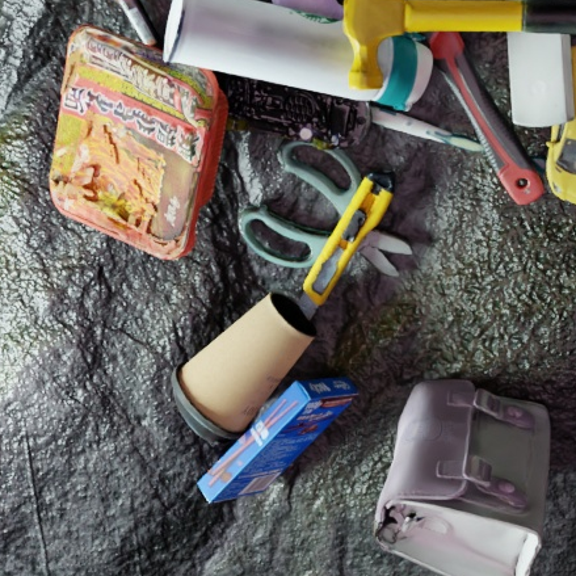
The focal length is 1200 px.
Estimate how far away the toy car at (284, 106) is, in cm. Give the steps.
Edges: (222, 90), (371, 120)
Actual size across the line of sight: about 13.8 cm
Size in the image = sqrt((371 - 222)^2 + (120 - 90)^2) = 152 px
Distance = focal length * actual size / size in the image = 1200 * 13.8 / 152 = 108.9 cm
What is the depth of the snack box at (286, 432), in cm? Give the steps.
Edges: (335, 377), (212, 503)
Actual size across the line of sight: about 17.2 cm
Size in the image = sqrt((335 - 212)^2 + (503 - 377)^2) = 176 px
Distance = focal length * actual size / size in the image = 1200 * 17.2 / 176 = 117.3 cm
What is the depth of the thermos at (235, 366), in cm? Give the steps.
Edges: (185, 421), (308, 317)
Actual size across the line of sight: about 15.5 cm
Size in the image = sqrt((308 - 185)^2 + (421 - 317)^2) = 161 px
Distance = focal length * actual size / size in the image = 1200 * 15.5 / 161 = 115.5 cm
